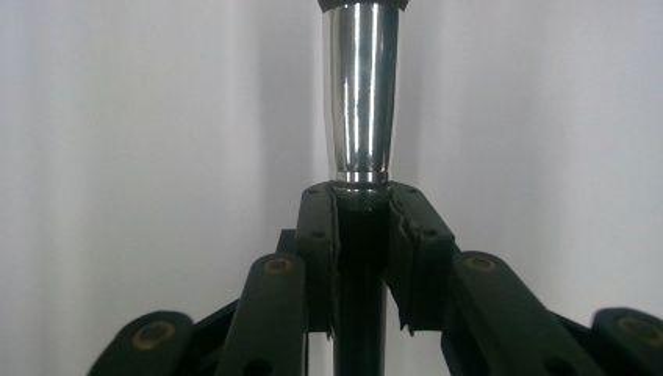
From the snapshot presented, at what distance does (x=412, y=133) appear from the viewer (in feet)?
0.501

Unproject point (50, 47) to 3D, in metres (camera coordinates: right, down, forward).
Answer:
(-0.119, -0.059, 0.143)

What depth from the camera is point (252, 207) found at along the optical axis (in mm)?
152

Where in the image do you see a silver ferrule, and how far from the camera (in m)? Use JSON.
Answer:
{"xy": [360, 94], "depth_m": 0.081}

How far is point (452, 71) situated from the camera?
0.496 ft

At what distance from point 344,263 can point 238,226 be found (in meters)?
0.079

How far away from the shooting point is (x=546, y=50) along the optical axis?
0.152 m

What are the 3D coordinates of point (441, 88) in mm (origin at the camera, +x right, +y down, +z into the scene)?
(50, -44, 152)

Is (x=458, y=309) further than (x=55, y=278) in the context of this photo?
No

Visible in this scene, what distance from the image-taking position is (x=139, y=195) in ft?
0.491

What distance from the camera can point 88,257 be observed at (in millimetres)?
151

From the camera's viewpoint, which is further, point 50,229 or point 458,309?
point 50,229

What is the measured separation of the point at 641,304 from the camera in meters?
0.163

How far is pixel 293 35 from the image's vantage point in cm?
14.8

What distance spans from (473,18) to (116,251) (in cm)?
19.0

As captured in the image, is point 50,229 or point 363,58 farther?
point 50,229

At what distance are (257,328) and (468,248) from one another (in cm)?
13.1
